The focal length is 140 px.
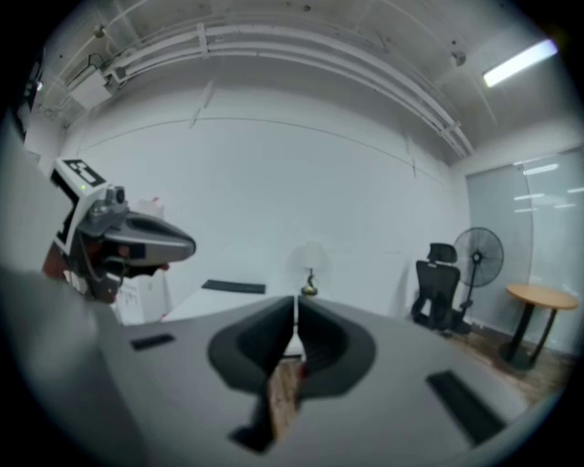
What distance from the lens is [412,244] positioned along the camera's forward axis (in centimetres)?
129.6

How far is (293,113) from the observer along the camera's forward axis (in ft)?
3.605

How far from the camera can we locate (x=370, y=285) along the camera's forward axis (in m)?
1.174

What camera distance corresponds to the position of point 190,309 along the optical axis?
1.748 ft

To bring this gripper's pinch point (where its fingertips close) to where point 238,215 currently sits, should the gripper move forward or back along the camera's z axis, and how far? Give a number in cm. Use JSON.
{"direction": "forward", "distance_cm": 88.4}

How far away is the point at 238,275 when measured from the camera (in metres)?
0.974

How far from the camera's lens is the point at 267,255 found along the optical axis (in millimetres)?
1019

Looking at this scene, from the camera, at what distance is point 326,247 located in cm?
110.2

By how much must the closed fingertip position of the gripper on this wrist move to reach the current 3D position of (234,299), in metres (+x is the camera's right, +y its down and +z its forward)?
(-0.358, 0.377, 0.635)

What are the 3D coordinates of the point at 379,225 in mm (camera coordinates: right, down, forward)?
(814, -32, 1206)

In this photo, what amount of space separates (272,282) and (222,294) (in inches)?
14.94

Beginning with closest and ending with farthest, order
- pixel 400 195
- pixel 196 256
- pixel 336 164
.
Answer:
1. pixel 196 256
2. pixel 336 164
3. pixel 400 195

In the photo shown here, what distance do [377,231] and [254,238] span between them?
1.114 m

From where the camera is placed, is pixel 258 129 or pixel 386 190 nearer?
pixel 258 129

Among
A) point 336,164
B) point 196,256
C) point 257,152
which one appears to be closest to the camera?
point 196,256

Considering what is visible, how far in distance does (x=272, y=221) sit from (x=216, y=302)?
66.4 centimetres

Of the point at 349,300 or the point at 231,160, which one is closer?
the point at 231,160

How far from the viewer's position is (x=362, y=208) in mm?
1178

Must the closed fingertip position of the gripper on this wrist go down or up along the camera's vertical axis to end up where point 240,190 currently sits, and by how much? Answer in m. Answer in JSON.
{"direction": "up", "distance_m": 0.354}

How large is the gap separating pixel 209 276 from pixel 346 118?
6.636 ft

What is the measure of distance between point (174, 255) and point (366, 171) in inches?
58.82

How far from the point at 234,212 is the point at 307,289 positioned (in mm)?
785

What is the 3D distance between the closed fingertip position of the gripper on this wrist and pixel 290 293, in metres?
0.954

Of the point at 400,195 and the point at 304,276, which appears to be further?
the point at 400,195

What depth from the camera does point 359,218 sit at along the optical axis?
3.830 ft

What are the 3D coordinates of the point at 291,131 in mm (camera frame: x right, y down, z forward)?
(-31, -878, 1086)

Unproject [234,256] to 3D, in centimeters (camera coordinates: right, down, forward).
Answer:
(-45.9, 20.9, 97.4)
